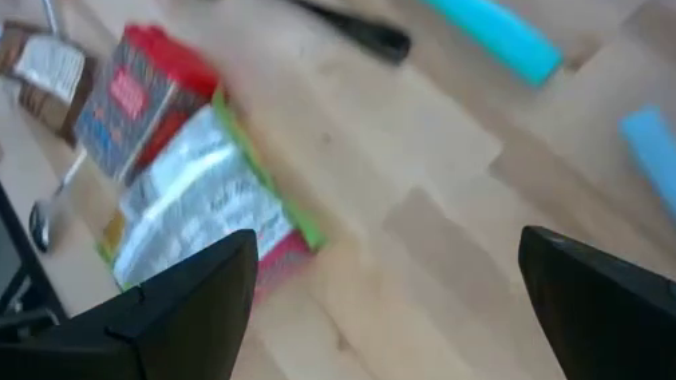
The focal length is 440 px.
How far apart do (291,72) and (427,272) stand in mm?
141

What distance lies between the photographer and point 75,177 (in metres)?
0.36

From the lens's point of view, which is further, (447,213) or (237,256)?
(447,213)

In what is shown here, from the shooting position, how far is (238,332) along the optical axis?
0.10 m

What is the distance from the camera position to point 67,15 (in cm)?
37.5

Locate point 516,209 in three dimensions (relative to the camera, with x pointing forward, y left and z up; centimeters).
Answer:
(20.0, -8.3, -0.9)

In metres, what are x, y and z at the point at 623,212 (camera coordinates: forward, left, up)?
(0.179, -0.122, -0.009)

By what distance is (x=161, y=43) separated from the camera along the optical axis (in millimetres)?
275

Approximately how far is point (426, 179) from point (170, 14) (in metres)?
0.23

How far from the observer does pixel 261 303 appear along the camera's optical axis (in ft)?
0.88

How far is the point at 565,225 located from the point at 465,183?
0.05m

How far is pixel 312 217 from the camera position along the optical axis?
25.2 cm

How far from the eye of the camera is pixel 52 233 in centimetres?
37.0

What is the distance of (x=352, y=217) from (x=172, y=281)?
6.57 inches

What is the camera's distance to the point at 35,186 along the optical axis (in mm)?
386

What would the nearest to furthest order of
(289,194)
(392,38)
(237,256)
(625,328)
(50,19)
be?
(625,328)
(237,256)
(392,38)
(289,194)
(50,19)

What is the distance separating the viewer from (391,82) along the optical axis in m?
0.23

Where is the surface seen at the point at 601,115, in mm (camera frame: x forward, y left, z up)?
(184, -116, 33)

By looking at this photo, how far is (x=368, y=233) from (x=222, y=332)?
0.505 ft

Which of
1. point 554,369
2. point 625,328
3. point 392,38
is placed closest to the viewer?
point 625,328

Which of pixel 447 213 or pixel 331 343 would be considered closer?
pixel 447 213

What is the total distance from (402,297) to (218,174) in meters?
0.12

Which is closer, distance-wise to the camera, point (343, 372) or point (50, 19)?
point (343, 372)
